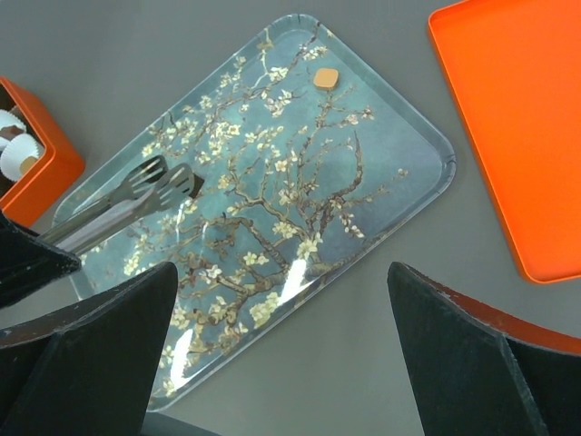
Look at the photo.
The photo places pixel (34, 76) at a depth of 58.4 centimeters.
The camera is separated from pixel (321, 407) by 35.2 centimeters.
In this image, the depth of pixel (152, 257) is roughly 43.7 centimeters.
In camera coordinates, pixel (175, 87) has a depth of 49.7 centimeters.
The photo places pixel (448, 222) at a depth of 36.2 centimeters.
